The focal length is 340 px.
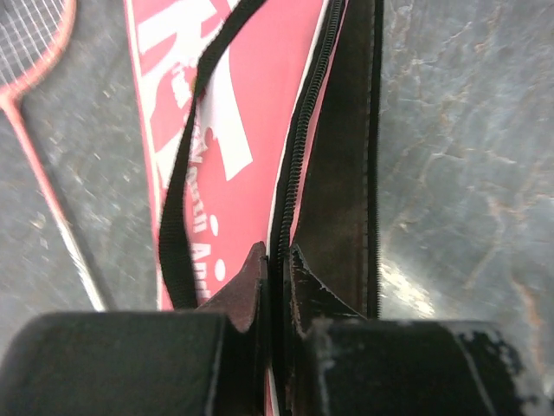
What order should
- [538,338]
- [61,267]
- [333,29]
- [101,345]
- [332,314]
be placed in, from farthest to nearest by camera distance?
[61,267]
[538,338]
[333,29]
[332,314]
[101,345]

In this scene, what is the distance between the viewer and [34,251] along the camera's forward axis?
28.1 cm

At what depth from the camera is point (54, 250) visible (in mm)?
281

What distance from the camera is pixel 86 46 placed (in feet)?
0.98

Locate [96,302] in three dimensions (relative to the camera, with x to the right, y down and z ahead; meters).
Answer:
(-0.151, 0.075, 0.274)

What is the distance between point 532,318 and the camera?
0.840ft

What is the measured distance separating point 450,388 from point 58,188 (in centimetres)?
32.9

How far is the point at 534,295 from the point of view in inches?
10.15

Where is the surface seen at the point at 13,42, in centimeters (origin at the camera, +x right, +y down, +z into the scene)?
(-23.7, -14.8, 29.7)

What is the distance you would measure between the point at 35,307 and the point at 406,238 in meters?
0.31

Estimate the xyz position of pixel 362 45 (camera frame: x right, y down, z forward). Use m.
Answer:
(0.068, -0.138, 0.285)

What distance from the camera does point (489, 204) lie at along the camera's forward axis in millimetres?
267

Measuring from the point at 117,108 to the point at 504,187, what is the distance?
32.7 centimetres

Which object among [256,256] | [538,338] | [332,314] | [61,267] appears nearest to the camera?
[332,314]

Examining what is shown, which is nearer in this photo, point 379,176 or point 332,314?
point 332,314

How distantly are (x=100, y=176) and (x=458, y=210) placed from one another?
29.5 cm

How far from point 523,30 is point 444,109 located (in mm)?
95

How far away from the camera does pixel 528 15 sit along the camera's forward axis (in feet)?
0.92

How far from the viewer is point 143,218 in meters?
0.28

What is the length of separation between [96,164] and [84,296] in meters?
0.11

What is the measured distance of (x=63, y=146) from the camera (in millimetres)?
290

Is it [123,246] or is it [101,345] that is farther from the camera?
[123,246]

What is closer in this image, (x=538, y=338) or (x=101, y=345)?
(x=101, y=345)
